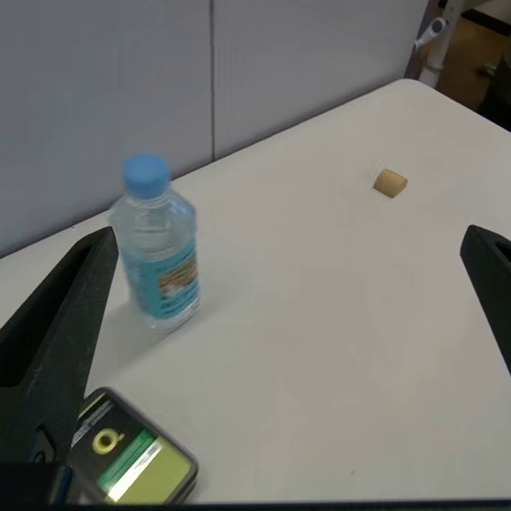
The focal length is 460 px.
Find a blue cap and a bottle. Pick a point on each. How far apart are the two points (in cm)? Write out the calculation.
Blue cap: at (145, 171), depth ≈ 31.3 cm
Bottle: at (155, 222), depth ≈ 33.3 cm
Difference across the image ≈ 3.3 cm
Depth difference = 33.3 − 31.3 = 2.0 cm
Distance = √(difference across the image² + depth difference²) = √(3.3² + 2.0²) = 3.9 cm
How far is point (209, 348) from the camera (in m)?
0.427
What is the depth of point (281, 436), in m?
0.378
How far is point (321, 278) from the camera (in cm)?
48.8
